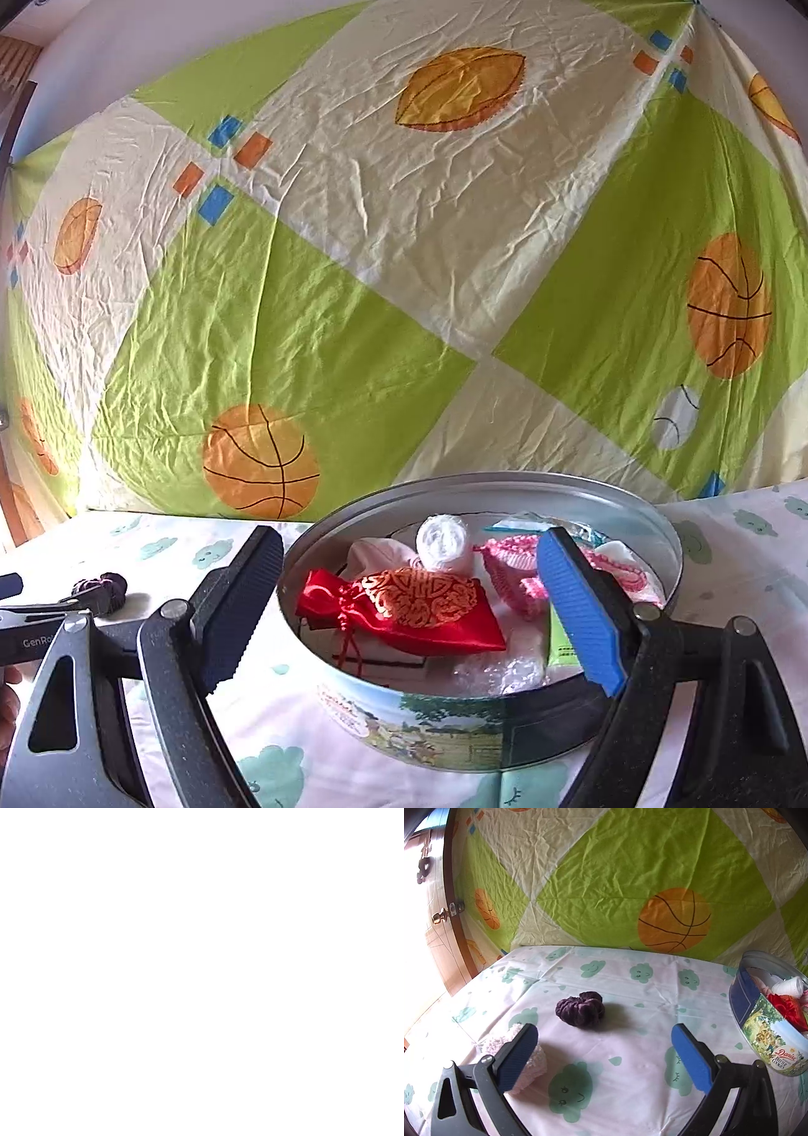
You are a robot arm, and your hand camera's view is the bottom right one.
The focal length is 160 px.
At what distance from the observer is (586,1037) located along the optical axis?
7.12 inches

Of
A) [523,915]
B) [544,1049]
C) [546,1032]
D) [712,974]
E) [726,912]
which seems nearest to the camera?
[544,1049]

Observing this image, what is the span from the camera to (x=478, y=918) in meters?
0.454

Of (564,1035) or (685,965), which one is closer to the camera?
(564,1035)

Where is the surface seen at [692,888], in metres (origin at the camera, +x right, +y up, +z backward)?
(0.151, 0.148, -0.224)

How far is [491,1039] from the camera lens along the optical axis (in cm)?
13.6

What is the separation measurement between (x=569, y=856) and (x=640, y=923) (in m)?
0.197

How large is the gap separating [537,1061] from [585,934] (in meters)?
0.290

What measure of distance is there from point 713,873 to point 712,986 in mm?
206

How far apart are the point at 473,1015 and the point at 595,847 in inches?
14.82

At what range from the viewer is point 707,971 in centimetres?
28.9

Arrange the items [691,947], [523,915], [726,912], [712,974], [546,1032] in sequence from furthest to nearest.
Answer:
[523,915]
[691,947]
[712,974]
[726,912]
[546,1032]

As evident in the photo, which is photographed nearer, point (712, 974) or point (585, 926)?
point (712, 974)

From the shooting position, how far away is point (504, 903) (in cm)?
36.0

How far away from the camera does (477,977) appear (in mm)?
318

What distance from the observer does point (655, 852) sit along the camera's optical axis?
0.208 meters

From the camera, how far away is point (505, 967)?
1.159 feet

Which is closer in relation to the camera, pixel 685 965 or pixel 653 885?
pixel 653 885

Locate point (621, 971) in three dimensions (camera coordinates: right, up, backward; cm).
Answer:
(3.0, 0.1, -30.6)

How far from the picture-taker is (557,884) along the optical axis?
29.0 centimetres

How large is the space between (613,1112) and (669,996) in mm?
184

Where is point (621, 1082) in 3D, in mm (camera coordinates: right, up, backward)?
(16, -108, -129)

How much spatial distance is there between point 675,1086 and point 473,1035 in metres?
0.282
